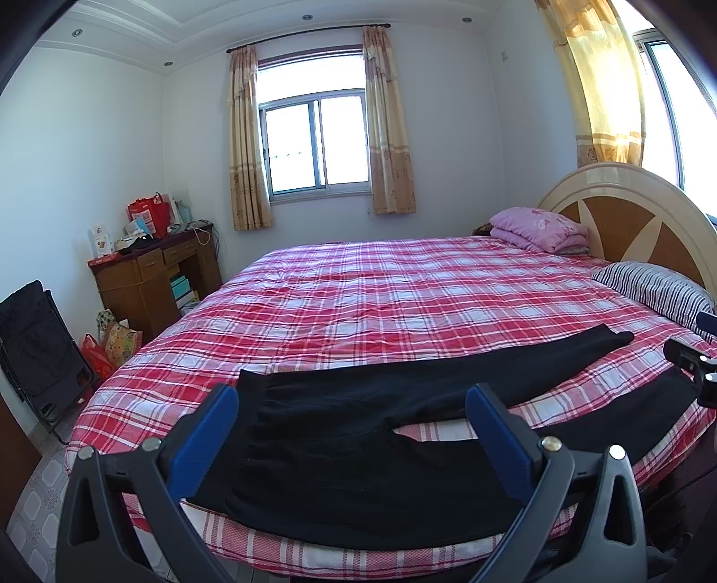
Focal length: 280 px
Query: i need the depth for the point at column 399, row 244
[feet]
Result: 5.0
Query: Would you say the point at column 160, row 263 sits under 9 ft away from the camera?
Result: Yes.
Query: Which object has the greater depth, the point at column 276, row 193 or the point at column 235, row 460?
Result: point at column 276, row 193
